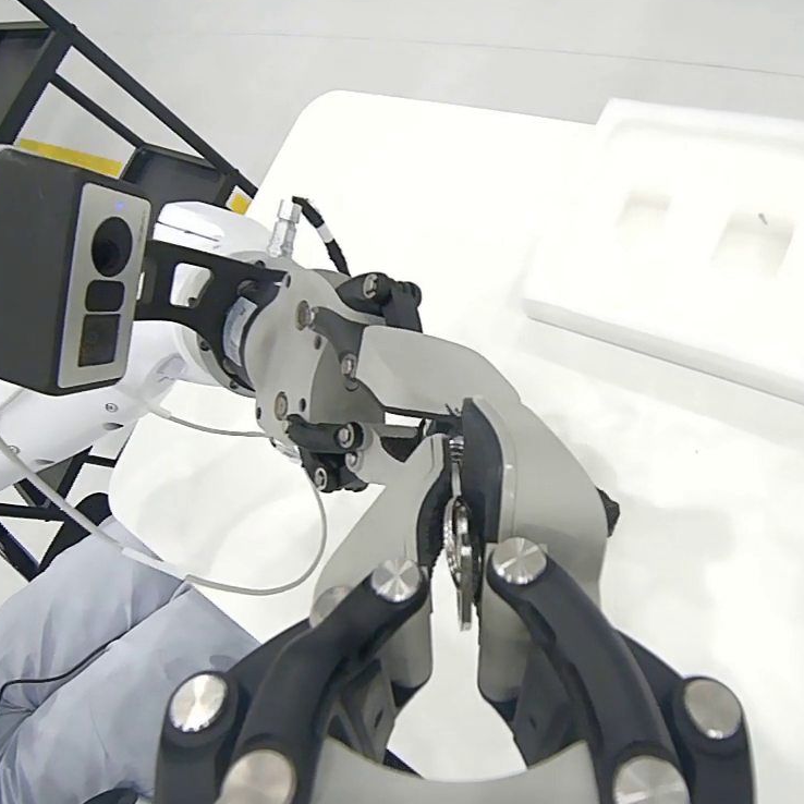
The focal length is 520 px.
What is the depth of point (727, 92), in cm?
111.6
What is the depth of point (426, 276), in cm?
53.7
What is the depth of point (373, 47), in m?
1.535
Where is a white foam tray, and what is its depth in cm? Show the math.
Location: (783, 257)
Edge pixels: (718, 373), (798, 122)
Size in the image = √((798 − 718)² + (373 − 122)²) = 263 px
Real size ≈ 20.7 cm
Depth = focal length × real size ÷ size in the image = 520 × 20.7 ÷ 263 = 40.9 cm
